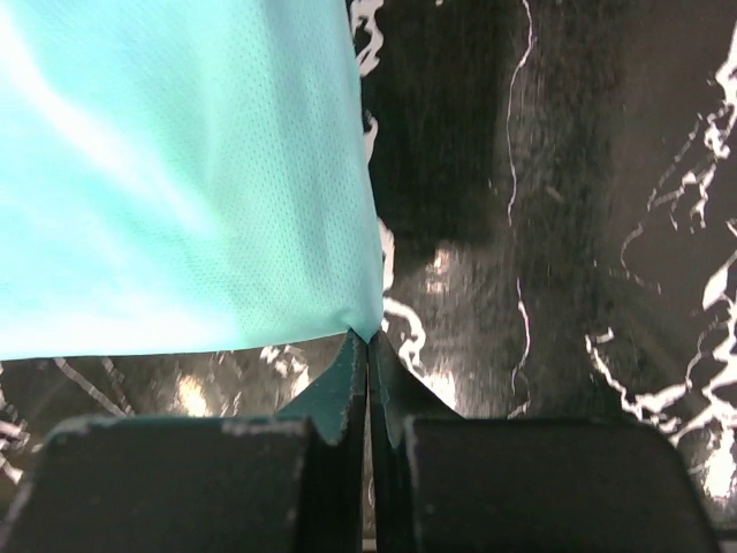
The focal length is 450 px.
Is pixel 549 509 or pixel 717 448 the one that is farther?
pixel 717 448

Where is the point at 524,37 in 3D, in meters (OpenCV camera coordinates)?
(0.043, -0.070, 0.128)

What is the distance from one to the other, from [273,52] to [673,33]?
0.364ft

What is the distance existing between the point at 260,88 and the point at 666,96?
0.118m

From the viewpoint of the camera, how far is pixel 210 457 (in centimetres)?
3.2

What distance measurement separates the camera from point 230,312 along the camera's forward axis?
0.155m

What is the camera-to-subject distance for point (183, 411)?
21.1 centimetres

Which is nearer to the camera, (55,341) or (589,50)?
(589,50)

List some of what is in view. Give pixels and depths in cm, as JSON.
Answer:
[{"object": "cloth", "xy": [173, 173], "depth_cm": 13.8}]

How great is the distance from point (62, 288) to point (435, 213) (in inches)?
5.44

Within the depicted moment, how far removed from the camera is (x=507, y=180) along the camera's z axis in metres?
0.148

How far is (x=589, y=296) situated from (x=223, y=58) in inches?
5.70

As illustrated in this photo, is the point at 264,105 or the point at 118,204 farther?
the point at 118,204

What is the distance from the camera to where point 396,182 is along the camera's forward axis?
15.1 cm

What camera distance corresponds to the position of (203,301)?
15.5 centimetres

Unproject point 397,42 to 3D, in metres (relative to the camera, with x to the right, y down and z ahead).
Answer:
(0.007, -0.070, 0.131)

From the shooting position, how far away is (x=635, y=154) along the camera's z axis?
141mm

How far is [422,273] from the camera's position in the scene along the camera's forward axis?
0.167 metres
